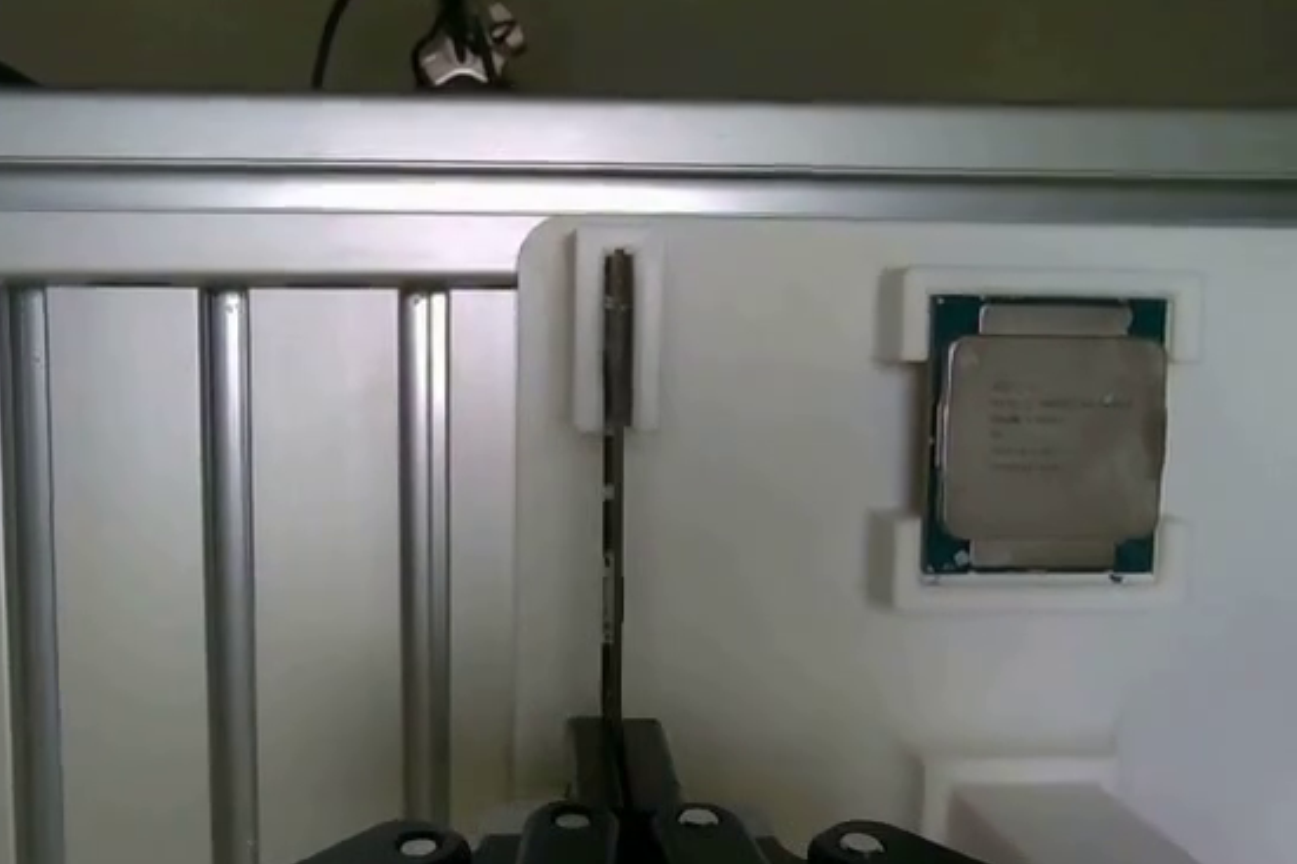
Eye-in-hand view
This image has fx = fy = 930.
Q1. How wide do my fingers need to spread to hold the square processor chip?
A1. The estimated width of the square processor chip is 4.3cm.

